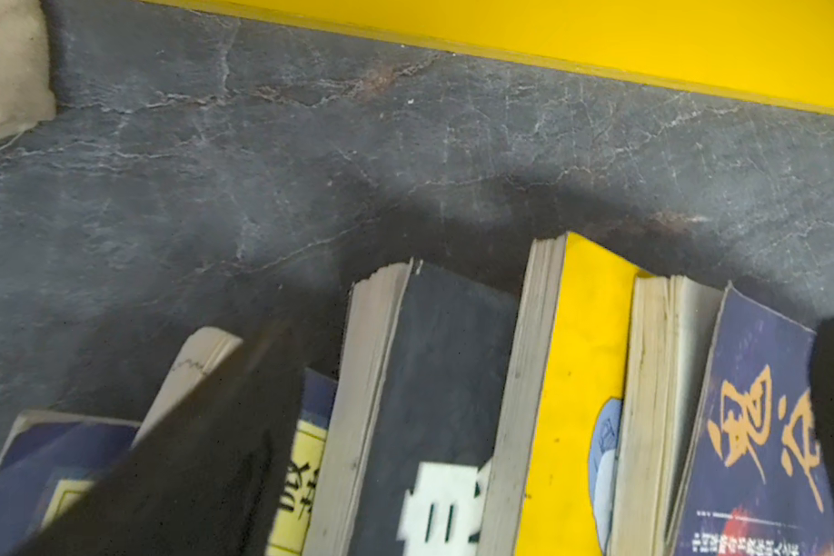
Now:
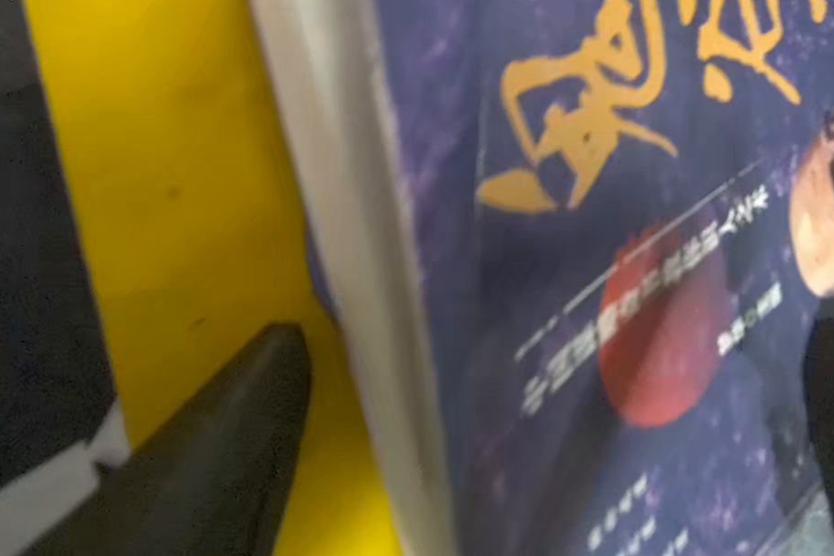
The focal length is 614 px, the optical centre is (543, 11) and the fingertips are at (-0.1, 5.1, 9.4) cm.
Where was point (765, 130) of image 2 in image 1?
[803, 512]
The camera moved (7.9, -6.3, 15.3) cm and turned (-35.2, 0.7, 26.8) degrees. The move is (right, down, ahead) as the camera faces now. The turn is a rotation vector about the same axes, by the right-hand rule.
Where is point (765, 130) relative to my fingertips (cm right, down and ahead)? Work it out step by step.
Match in image 1: (803, 512)
Lens distortion: small, but non-square pixels can throw off triangulation
Estimated depth ≈ 12.6 cm
Right of the camera = (x − centre x) × depth ÷ focal length = (765 − 543) × 12.6 ÷ 614 = 4.6 cm
Down from the camera = (y − centre y) × depth ÷ focal length = (130 − 11) × 12.6 ÷ 614 = 2.4 cm
From the fingertips = (right, down, depth) − fingertips = (4.6, 2.4, 12.6) − (-0.1, 5.1, 9.4) = (4.7, -2.7, 3.2) cm
Between the fingers? no
